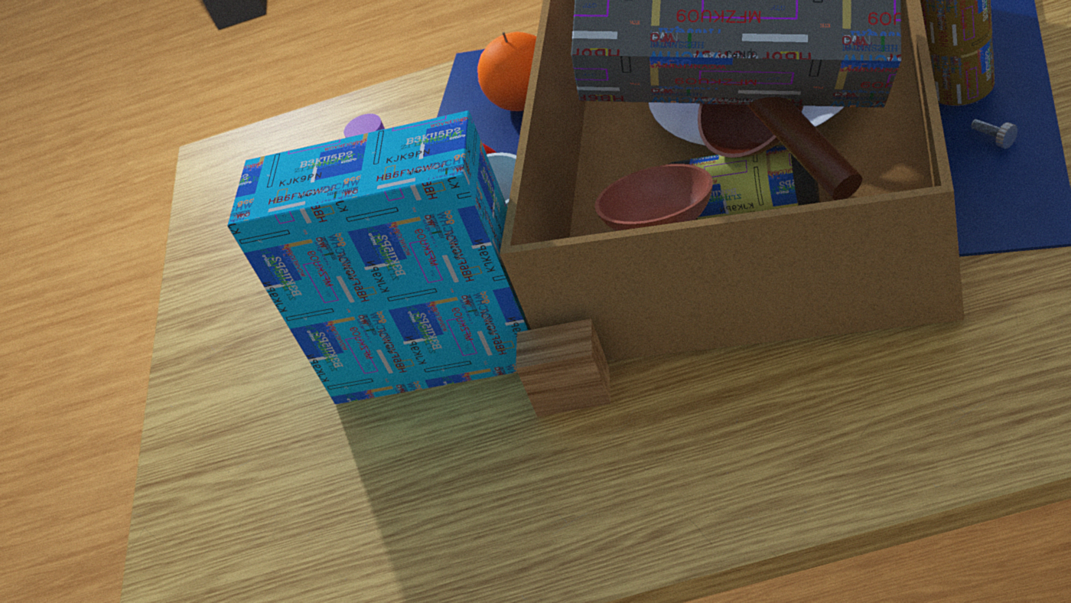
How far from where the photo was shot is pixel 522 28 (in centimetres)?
247.5

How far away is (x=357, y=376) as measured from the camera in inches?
39.44

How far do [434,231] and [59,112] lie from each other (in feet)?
6.904

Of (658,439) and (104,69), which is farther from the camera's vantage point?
(104,69)

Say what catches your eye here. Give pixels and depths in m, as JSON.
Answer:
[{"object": "box", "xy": [385, 256], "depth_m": 0.913}, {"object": "bolt", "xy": [1001, 133], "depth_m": 1.000}]

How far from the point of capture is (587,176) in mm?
1125

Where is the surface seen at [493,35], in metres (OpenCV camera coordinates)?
(-0.080, -0.502, 2.487)

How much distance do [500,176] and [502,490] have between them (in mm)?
267

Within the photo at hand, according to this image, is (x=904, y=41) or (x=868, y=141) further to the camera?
(x=904, y=41)

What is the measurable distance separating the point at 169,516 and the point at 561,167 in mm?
413

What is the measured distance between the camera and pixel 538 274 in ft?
3.006

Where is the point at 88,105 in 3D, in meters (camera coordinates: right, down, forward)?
(-0.929, -0.406, 2.738)

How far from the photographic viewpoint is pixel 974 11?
992 mm

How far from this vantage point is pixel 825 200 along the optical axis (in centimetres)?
102.3

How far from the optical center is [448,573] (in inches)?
34.83

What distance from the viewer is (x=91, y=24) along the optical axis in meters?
2.994

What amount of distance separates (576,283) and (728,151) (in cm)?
18.2
